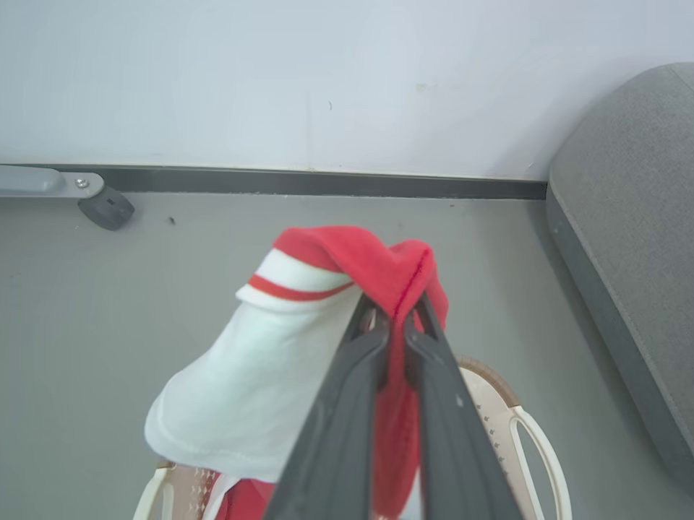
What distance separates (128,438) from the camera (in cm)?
39.8

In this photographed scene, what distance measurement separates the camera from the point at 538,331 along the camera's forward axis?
518mm

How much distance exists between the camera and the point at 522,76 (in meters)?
0.472

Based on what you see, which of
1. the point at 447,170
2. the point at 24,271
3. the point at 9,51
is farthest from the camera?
the point at 447,170

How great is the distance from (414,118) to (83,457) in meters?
0.578

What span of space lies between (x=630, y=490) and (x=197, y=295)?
634mm

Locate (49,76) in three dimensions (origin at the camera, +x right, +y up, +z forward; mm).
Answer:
(-344, 213, 444)

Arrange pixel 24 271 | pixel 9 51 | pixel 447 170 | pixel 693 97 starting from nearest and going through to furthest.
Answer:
pixel 693 97
pixel 9 51
pixel 24 271
pixel 447 170

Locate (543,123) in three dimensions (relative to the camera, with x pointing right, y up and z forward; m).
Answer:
(0.313, 0.220, 0.534)

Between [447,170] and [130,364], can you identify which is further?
[447,170]

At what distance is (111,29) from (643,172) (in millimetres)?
631

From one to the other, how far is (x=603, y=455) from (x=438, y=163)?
50.1cm

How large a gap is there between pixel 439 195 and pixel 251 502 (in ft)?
1.772

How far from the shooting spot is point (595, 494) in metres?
0.392

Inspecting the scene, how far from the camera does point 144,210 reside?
1.871 ft

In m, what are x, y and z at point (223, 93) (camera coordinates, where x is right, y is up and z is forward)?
(-0.154, 0.212, 0.475)

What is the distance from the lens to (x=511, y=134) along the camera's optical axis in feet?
1.803

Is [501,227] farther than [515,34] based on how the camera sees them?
Yes

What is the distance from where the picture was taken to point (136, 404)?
0.418 meters

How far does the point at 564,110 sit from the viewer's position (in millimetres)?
516

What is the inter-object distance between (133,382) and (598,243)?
0.621m

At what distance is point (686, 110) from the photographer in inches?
13.94

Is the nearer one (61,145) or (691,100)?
(691,100)
